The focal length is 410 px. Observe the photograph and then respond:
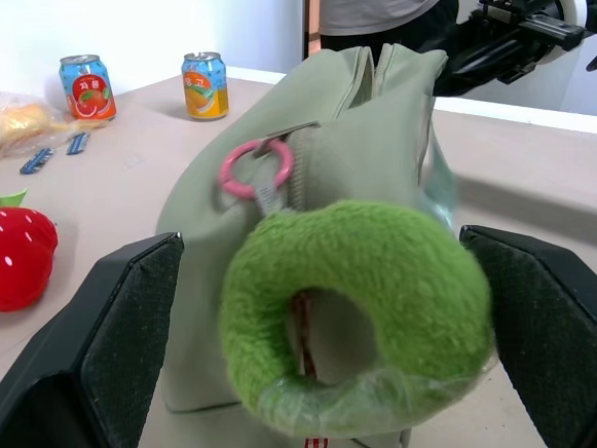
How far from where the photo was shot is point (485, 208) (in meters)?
0.40

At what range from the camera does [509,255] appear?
3.15 inches

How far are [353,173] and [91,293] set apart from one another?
67mm

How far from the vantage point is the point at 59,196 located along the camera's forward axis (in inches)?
16.77

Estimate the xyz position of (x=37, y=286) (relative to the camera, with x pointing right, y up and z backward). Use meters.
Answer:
(-0.188, -0.045, -0.288)

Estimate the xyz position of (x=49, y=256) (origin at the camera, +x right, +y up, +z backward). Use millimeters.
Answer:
(-189, -25, -305)

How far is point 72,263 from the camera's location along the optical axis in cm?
32.9

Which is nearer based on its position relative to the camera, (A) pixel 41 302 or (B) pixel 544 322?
(B) pixel 544 322

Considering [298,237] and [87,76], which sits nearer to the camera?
[298,237]

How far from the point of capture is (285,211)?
0.10 m

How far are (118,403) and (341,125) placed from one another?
93mm

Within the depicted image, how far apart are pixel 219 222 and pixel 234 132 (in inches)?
2.01

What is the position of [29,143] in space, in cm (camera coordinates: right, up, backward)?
(-35.4, 10.7, -52.4)

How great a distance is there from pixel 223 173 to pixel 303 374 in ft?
0.20

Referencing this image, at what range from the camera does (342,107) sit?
152mm

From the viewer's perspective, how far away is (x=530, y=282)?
7.4 centimetres

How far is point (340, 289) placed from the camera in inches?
3.21

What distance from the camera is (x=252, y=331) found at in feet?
0.29

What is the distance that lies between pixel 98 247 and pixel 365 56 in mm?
279

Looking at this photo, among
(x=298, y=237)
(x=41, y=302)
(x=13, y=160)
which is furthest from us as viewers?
(x=13, y=160)

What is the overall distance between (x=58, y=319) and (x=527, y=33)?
31.7 centimetres

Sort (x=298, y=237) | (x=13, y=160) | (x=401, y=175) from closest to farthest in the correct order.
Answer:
1. (x=298, y=237)
2. (x=401, y=175)
3. (x=13, y=160)

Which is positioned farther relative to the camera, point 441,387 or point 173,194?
point 173,194
